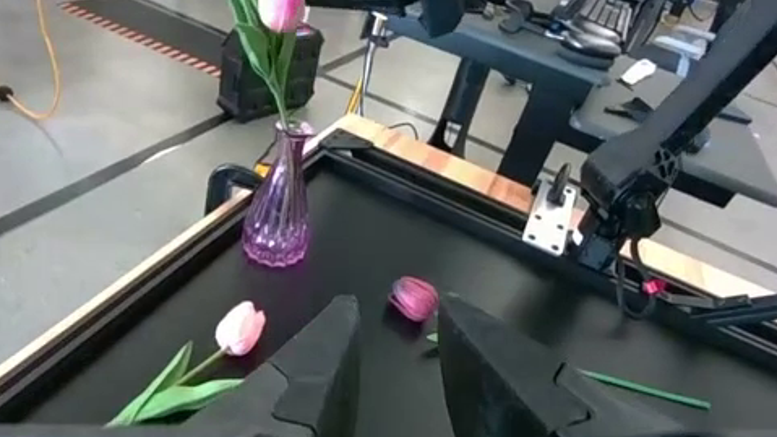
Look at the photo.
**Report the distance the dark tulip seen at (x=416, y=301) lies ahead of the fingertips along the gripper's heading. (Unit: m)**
0.353 metres.

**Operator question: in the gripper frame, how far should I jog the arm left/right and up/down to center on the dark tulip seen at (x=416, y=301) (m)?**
Right by 0.048 metres, then down by 0.184 metres.

